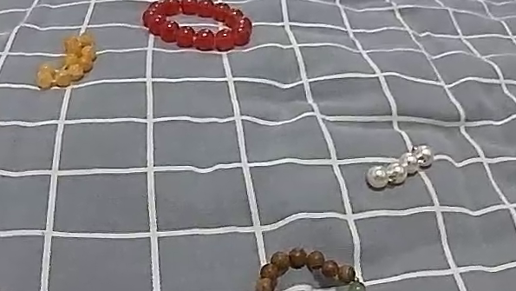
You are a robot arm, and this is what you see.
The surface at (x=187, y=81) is 0.0 cm above the bed.
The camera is 19.9 cm above the bed.
